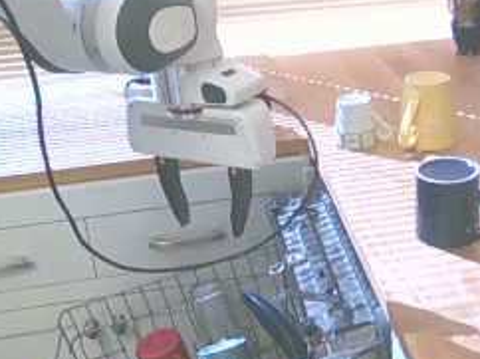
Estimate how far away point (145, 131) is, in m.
0.951
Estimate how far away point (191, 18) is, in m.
0.816
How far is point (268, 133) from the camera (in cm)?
89.0
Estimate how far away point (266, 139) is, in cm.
88.7
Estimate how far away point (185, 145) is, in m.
0.926
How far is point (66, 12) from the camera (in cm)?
78.3
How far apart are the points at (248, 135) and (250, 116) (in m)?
0.022
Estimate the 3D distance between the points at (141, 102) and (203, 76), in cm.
11.5
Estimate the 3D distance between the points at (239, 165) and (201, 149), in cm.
5.0
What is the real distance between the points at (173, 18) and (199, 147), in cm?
17.9
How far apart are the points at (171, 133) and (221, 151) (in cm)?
7.3
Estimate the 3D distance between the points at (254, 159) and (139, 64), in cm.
17.4
